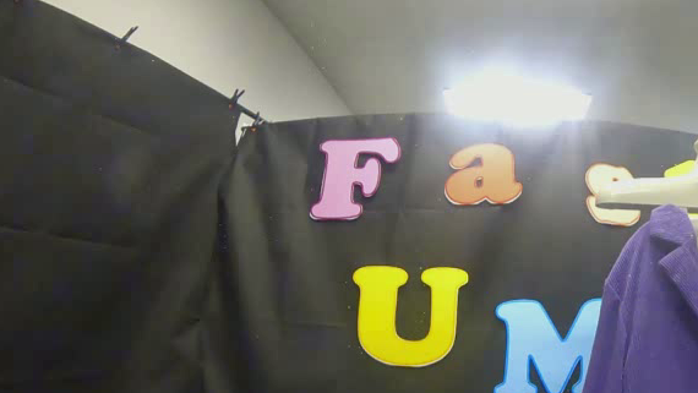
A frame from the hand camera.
(1) what is distance of the surface at (536, 298) to the camera
(in m) Number only.
Solution: 0.96
(2) I'm trying to figure out if the surface at (431, 312) or the surface at (316, 10) is closer to the camera. Which?
Solution: surface at (431, 312)
(3) How far away does the surface at (446, 138) sit from the point where this was shot? (in m) Number only.
Solution: 1.30
(4) Work out how far the surface at (369, 272) is from the camera's viewpoint. (in m) Number only.
Solution: 1.16
(5) I need to know: is the surface at (434, 7) nearer the camera than the surface at (233, 173) is? (Y/N)
Solution: N
